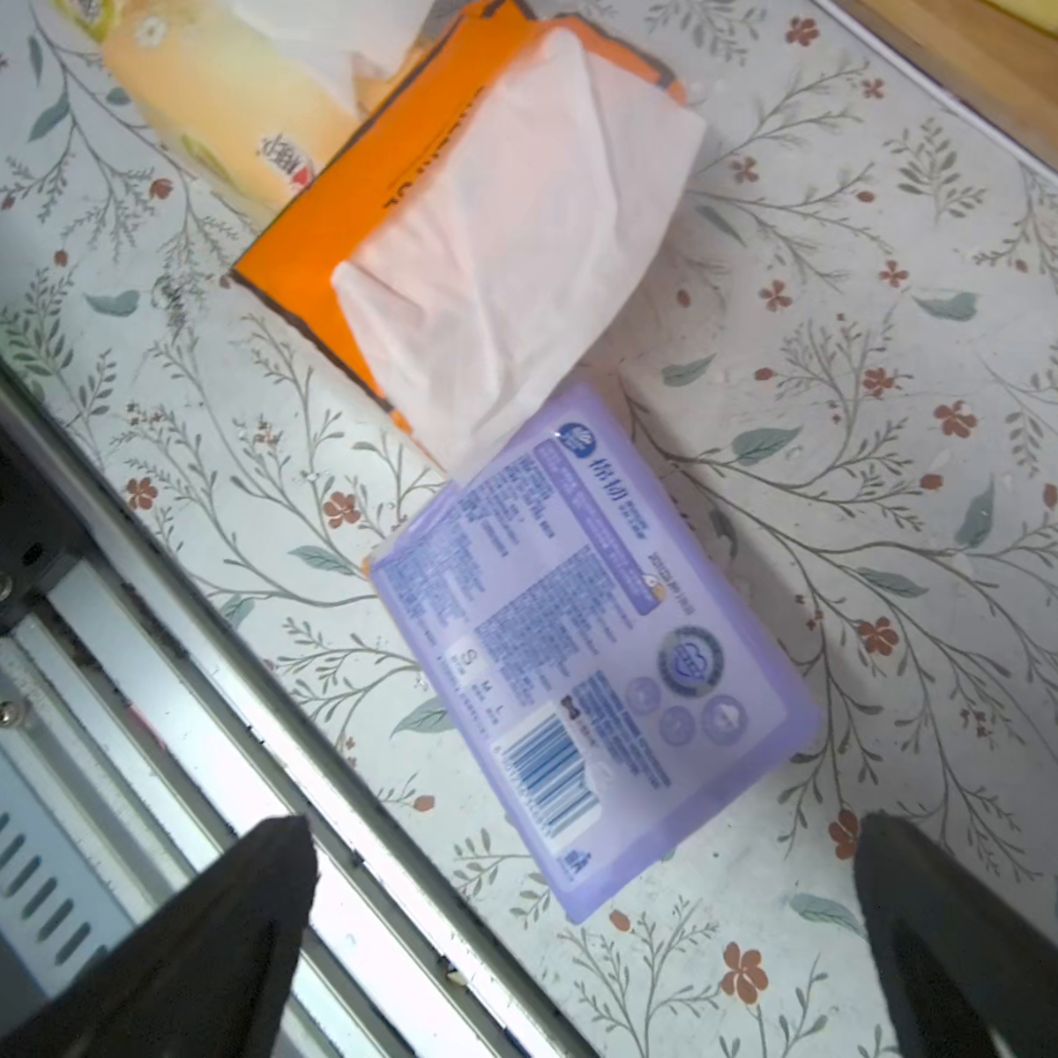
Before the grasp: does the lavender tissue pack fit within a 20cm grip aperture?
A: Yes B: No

A

